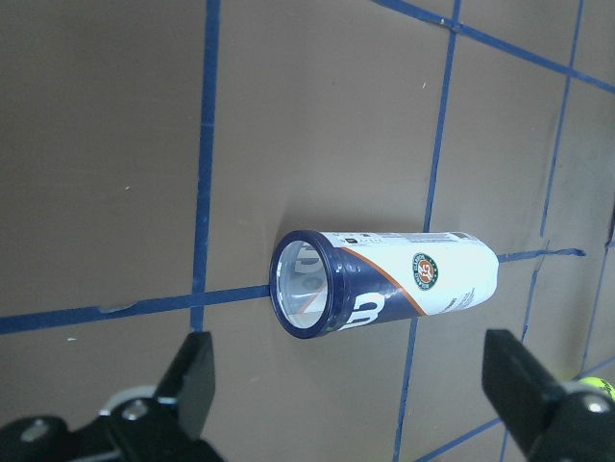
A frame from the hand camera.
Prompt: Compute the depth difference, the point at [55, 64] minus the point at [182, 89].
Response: -4.3cm

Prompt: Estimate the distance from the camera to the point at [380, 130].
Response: 39.5cm

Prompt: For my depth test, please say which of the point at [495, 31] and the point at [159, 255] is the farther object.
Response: The point at [495, 31]

